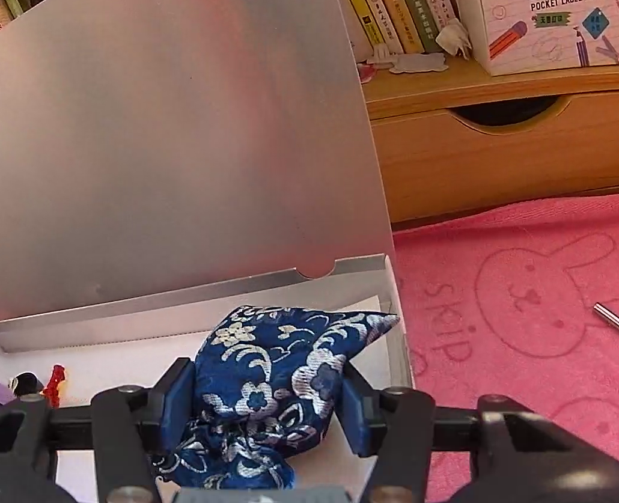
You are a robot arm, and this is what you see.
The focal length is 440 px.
[INFO] the blue floral pouch at (274, 378) distance from lens: 11.3 cm
[INFO] the spot at pixel (439, 51) distance from lens: 26.8 cm
[INFO] the spot at pixel (304, 216) distance from lens: 23.2 cm
[INFO] the spot at pixel (220, 33) distance from lens: 20.0 cm
[INFO] the spot at pixel (262, 296) distance from lens: 23.8 cm
[INFO] the spot at pixel (556, 380) distance from lens: 18.1 cm
[INFO] the spot at pixel (22, 164) depth (from camera): 24.0 cm
